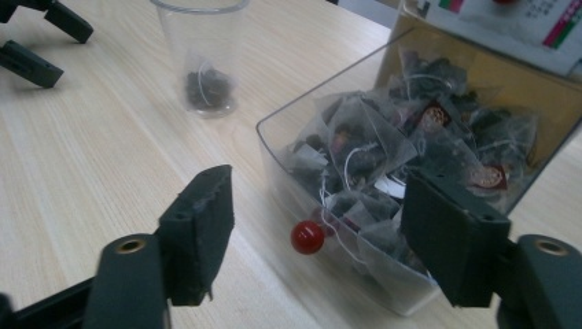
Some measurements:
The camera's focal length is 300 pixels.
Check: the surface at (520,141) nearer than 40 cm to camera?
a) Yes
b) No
a)
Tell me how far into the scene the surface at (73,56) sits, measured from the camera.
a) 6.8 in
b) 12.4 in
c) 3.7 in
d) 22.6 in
b)
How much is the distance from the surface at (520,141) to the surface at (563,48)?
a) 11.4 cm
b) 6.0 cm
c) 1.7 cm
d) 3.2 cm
b)
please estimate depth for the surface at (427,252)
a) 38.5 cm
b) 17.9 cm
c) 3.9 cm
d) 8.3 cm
d)
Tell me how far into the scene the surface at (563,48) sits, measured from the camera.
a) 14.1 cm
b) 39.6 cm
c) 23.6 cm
a)
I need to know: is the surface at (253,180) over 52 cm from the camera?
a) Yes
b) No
b)
